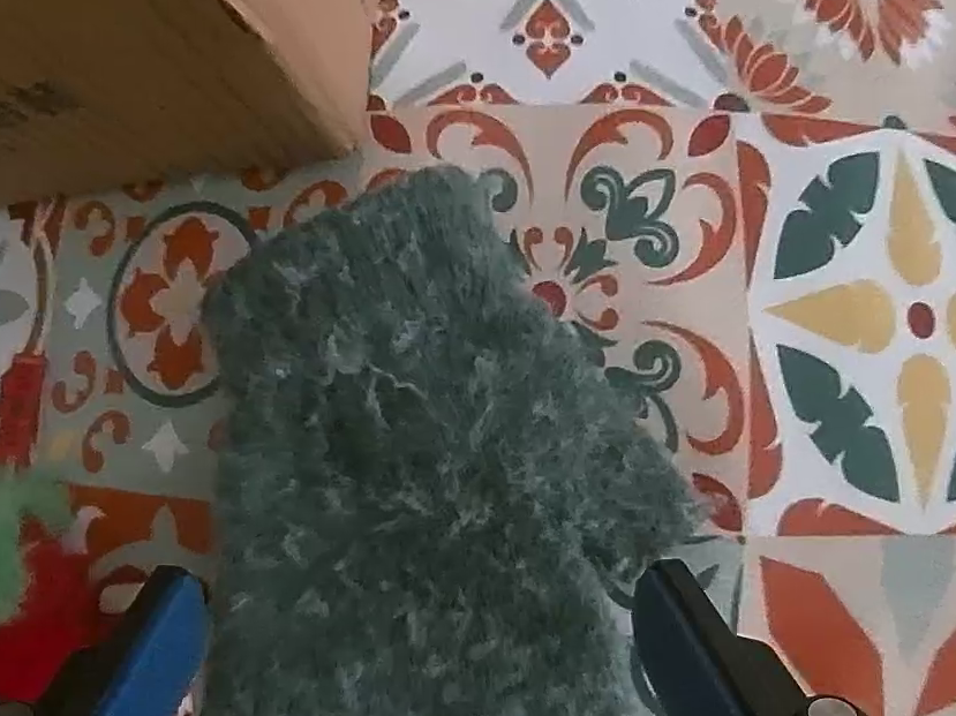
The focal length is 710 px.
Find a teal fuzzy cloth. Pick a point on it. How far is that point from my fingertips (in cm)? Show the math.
Where the fingertips would meet: at (421, 580), depth ~ 12.9 cm
Teal fuzzy cloth: at (439, 488), depth ~ 13.3 cm
Ahead = object depth - fingertip depth = 13.3 - 12.9 = 0.4 cm
Right of the fingertips ~ 0.3 cm
Down from the fingertips ~ -1.7 cm
Distance = sqrt(ahead**2 + right**2 + down**2) = sqrt(0.4**2 + 0.3**2 + (-1.7)**2) = 1.8 cm
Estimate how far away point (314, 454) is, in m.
0.139
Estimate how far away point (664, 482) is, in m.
0.133
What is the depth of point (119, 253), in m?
0.185
